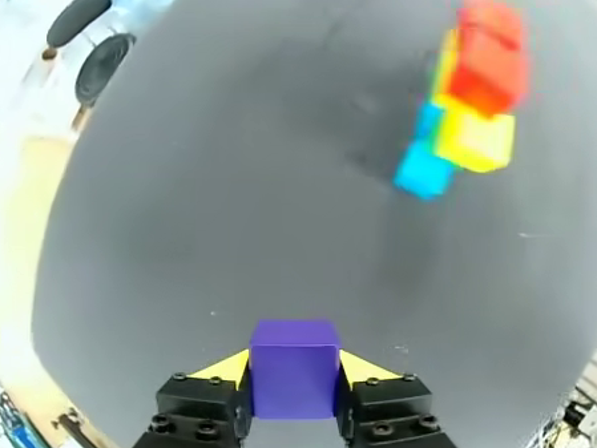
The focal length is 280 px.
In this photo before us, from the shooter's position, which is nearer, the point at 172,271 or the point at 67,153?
the point at 172,271

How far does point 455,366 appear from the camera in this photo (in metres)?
0.196

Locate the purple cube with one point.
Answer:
(294, 366)

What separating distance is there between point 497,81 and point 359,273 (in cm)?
16.5

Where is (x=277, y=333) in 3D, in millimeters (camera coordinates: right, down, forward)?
(-8, 42, 103)

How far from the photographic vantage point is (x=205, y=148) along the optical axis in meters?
0.229

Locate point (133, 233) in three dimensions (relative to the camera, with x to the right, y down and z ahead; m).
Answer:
(-0.161, 0.006, 0.240)

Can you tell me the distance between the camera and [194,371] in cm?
23.3

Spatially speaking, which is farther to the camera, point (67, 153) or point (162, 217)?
point (67, 153)

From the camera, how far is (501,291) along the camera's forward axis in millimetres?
191

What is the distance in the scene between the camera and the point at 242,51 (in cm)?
22.6

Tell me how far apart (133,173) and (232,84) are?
12.8 cm

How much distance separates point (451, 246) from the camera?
0.200 m

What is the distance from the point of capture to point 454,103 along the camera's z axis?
0.120 meters

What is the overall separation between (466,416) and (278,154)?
12.06 inches

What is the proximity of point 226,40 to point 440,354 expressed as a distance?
1.154 ft

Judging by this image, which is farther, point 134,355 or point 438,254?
point 134,355

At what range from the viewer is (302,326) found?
109 mm
